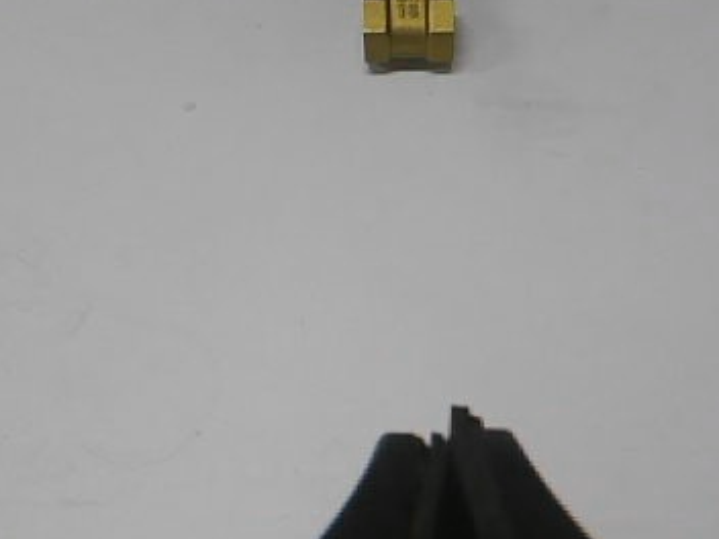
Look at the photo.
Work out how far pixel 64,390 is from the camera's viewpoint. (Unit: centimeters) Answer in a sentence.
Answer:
The z-distance from the camera to pixel 64,390 is 34.1 cm.
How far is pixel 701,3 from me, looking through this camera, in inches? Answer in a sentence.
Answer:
The camera is separated from pixel 701,3 by 15.2 in.
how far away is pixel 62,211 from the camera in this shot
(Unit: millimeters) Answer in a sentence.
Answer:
Pixel 62,211 appears at a camera distance of 366 mm.
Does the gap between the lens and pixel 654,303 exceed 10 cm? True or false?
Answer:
true
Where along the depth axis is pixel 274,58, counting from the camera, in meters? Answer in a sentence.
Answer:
The distance from the camera to pixel 274,58 is 0.387 m.
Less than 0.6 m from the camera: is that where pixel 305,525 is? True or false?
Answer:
true
